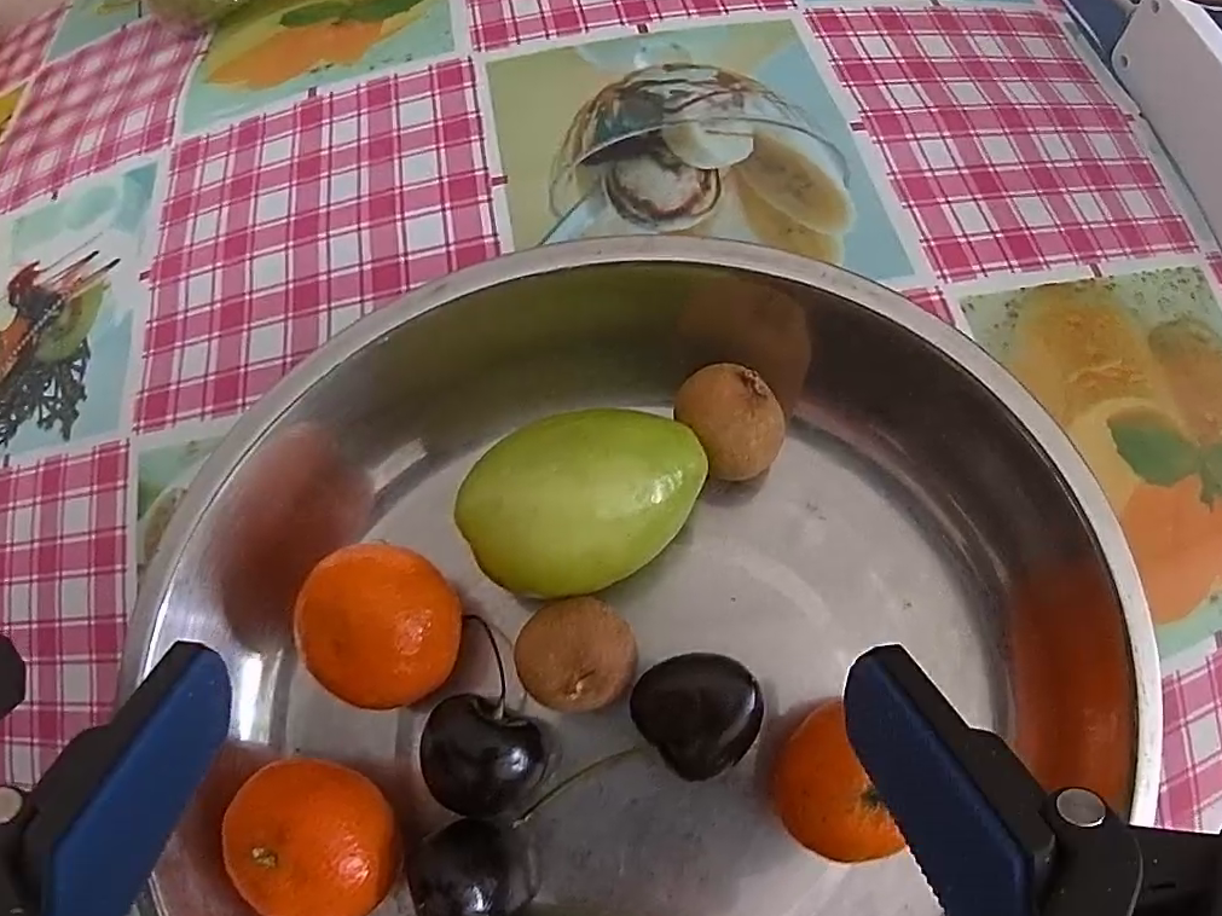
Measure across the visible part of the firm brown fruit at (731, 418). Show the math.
Real span ≈ 2.8 cm
Edge pixels: (701, 370), (765, 471)
Span in the image = √((765 − 701)² + (471 − 370)²) = 120 px
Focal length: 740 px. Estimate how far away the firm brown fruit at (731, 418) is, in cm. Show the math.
Distance = focal length × real span / span in the image = 740 × 2.8 / 120 = 17.3 cm
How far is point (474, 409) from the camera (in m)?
0.185
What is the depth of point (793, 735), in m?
0.141
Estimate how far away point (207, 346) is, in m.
0.220
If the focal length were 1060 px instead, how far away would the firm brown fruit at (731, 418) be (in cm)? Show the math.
Distance = focal length × real span / span in the image = 1060 × 2.8 / 120 = 24.7 cm
